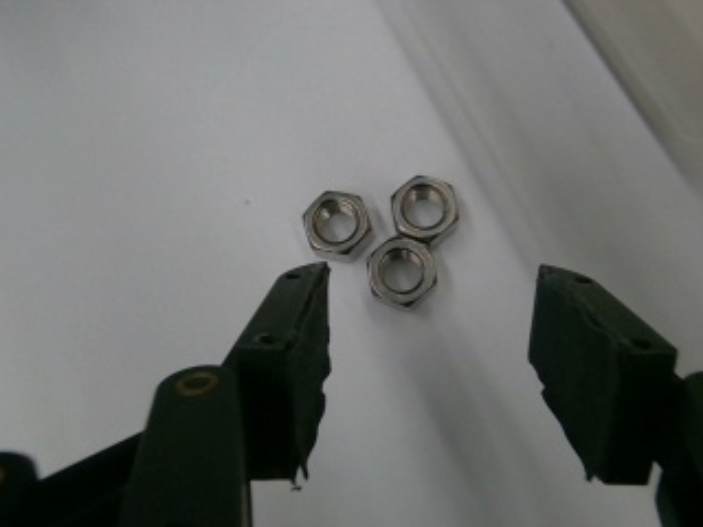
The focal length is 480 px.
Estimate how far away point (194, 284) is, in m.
0.170
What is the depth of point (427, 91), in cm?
17.9
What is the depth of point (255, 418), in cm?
7.2
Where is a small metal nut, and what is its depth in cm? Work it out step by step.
Location: (335, 203)
Endpoints: (338, 192), (338, 260)
Size in pixels = 260 − 192 = 68 px
True size ≈ 2.4 cm
Distance = focal length × true size ÷ size in pixels = 480 × 2.4 ÷ 68 = 16.9 cm
